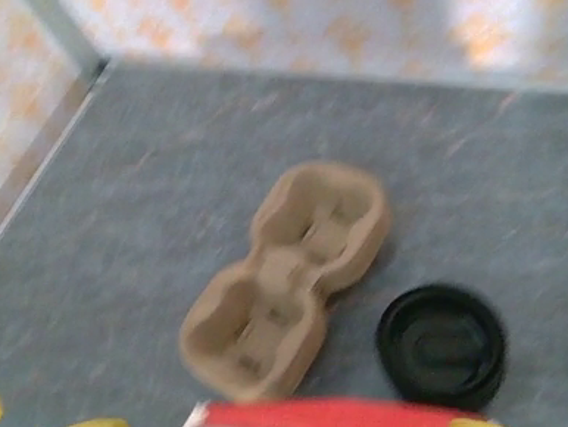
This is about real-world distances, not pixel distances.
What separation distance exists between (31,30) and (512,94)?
0.642m

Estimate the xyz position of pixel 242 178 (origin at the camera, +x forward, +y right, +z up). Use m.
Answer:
(0.639, -0.046, 0.038)

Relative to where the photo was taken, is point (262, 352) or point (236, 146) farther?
point (236, 146)

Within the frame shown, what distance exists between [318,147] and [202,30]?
0.252 metres

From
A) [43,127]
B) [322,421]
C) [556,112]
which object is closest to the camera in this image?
[322,421]

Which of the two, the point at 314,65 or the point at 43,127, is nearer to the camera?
the point at 314,65

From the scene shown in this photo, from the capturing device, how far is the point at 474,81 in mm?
609

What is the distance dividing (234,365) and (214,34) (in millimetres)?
457

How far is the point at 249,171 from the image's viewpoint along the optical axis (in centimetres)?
64.0

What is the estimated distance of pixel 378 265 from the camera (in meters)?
0.523

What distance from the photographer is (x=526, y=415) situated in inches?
16.39

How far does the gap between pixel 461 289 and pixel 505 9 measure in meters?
0.293

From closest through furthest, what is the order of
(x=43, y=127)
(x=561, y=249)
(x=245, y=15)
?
(x=561, y=249) < (x=245, y=15) < (x=43, y=127)

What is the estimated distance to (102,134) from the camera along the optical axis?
764 millimetres

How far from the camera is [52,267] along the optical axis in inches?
26.03

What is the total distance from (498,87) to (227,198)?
30.6 cm

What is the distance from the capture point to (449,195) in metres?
0.540

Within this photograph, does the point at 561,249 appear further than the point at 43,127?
No

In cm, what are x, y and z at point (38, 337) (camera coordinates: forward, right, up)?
(61.1, -26.2, -13.3)

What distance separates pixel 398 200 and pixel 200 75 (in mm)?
347

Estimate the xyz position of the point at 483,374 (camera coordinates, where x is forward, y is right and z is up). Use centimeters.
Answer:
(38.1, 13.4, -10.8)

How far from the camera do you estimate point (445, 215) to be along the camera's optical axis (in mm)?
529

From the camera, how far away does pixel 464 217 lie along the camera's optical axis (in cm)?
52.2
